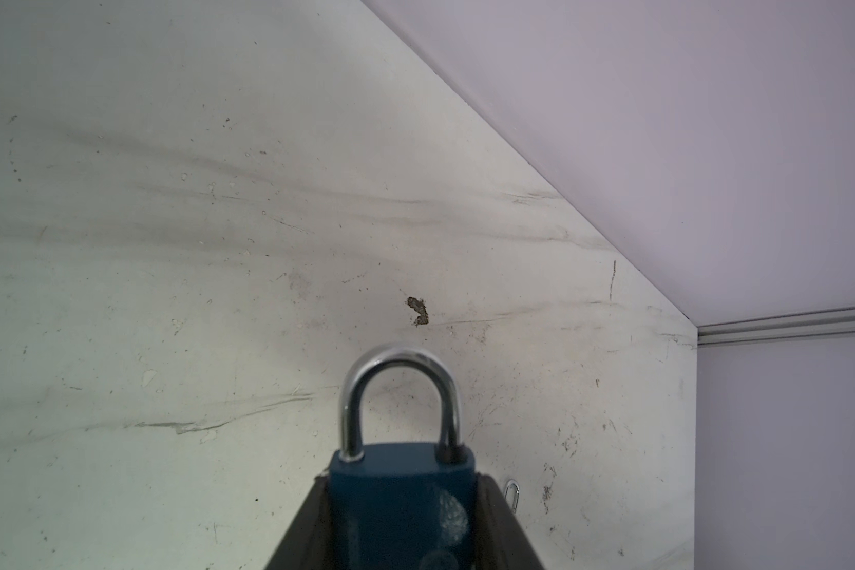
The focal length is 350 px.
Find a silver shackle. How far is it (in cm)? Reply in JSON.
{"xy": [396, 354], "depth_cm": 8.7}
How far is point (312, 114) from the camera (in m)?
0.34
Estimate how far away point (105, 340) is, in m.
0.23
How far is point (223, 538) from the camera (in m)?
0.24
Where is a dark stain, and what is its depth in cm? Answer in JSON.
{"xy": [413, 303], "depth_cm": 35.6}
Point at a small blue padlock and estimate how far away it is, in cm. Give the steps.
Pixel: (402, 489)
Edges: (329, 473), (475, 478)
Size in the image = √((475 - 329)² + (478 - 473)²) = 146 px
Physical size ≈ 3.6 cm
Depth = focal length × physical size / size in the image = 350 × 3.6 / 146 = 8.6 cm
